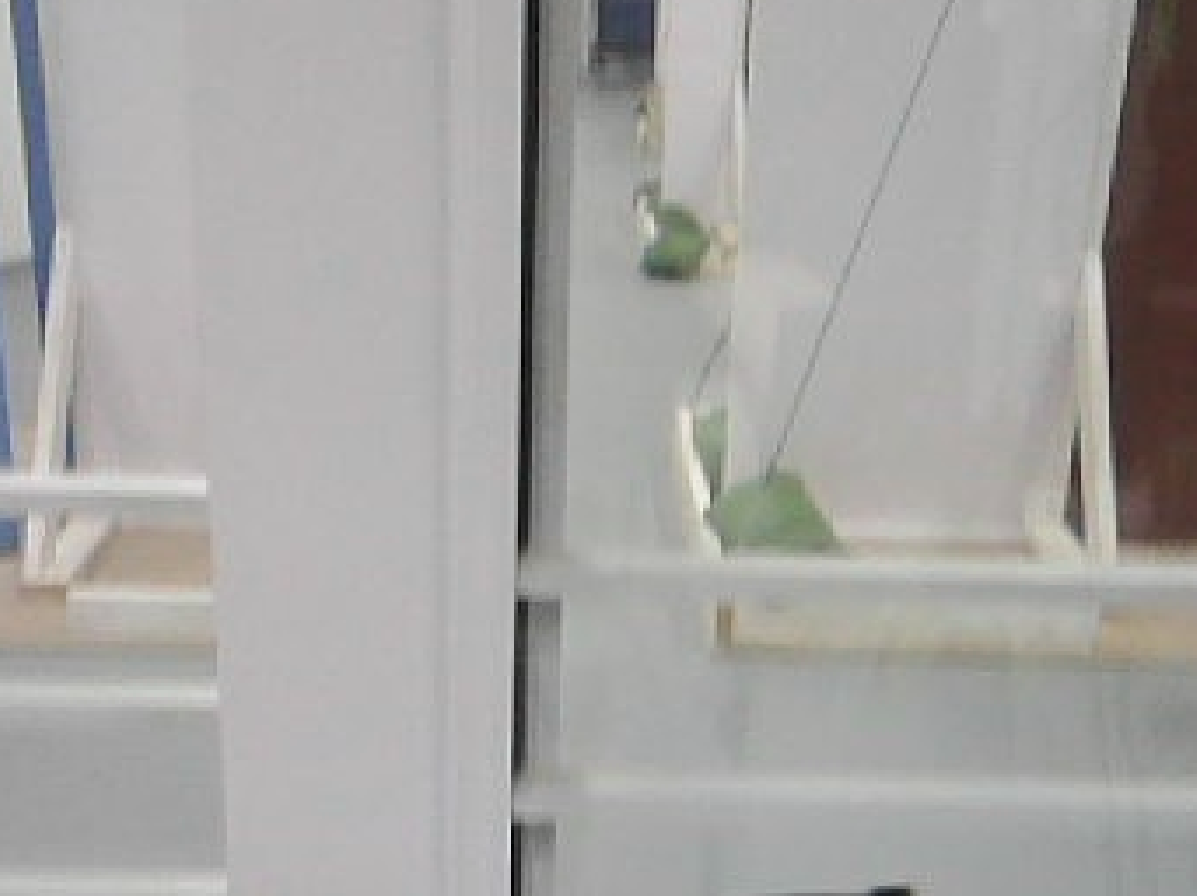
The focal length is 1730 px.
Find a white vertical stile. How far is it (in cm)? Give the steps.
Location: (348, 337)
Edges: (218, 647), (512, 647)
Span in the image = 512 − 218 = 294 px
Real span ≈ 7.9 cm
Distance = focal length × real span / span in the image = 1730 × 7.9 / 294 = 46.5 cm
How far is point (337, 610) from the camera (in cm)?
45.8
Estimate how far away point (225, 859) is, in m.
0.48
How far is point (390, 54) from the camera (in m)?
0.43
